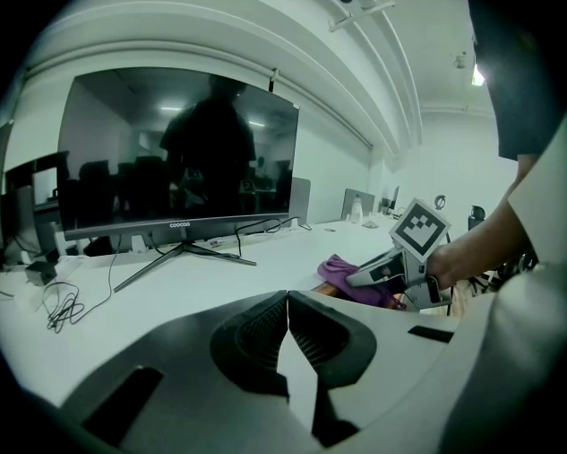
farther from lens, the spot at pixel (253, 331) or the cloth at pixel (347, 272): cloth at pixel (347, 272)
depth reading for the spot at pixel (300, 261) (cm): 37
direct distance the spot at pixel (241, 201)–the cloth at pixel (347, 272) (cm): 29
larger camera distance the spot at pixel (340, 253) or the spot at pixel (241, 201): spot at pixel (340, 253)
deeper of the spot at pixel (302, 302) and the spot at pixel (387, 196): spot at pixel (387, 196)
depth reading for the spot at pixel (181, 235) (cm): 33
measured distance the spot at pixel (253, 331) to the spot at pixel (300, 261) (cm): 32
